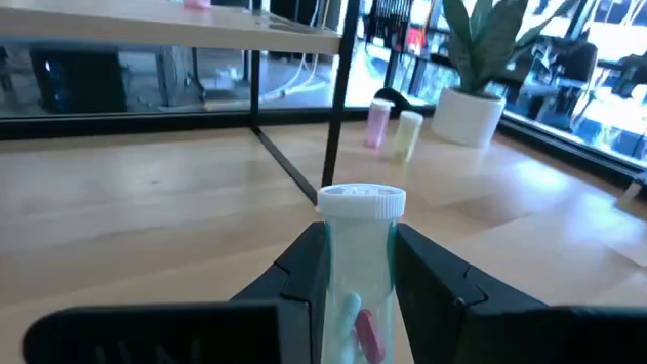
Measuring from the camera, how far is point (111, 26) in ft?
0.564

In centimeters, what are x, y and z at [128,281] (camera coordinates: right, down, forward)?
(-12.3, 6.3, 20.9)

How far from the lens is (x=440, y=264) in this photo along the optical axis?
74 millimetres

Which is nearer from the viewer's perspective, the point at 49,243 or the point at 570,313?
the point at 570,313

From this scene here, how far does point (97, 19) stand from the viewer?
16.9cm

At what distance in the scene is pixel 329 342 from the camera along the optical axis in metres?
0.098

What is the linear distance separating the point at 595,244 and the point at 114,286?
0.415 m

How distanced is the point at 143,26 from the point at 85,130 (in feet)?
0.854

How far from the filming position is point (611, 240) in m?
0.332

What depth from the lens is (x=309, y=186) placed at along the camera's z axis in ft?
1.115

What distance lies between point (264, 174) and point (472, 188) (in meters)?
0.245

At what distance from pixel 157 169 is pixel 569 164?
0.579 m

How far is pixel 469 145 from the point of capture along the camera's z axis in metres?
0.519

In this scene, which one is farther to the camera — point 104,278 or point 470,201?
point 470,201

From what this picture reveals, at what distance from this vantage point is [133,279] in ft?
0.690

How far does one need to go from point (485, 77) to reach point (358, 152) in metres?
0.233

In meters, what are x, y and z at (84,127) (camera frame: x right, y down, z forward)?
(-0.268, -0.061, 0.372)

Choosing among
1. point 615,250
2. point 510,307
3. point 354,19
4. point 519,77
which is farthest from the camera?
point 519,77

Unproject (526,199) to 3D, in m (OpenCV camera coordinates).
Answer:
(0.240, 0.021, 0.387)

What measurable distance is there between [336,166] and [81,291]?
0.268m

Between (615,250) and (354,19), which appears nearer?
(354,19)

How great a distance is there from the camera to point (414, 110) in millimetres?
607

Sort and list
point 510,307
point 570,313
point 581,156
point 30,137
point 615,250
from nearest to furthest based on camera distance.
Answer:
point 570,313, point 510,307, point 615,250, point 30,137, point 581,156
